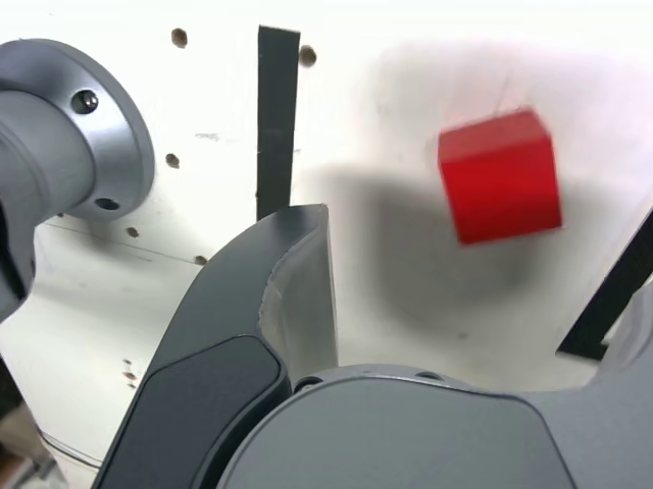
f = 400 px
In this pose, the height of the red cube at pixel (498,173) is 4.2 centimetres.
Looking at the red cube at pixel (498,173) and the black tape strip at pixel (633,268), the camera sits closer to the red cube.
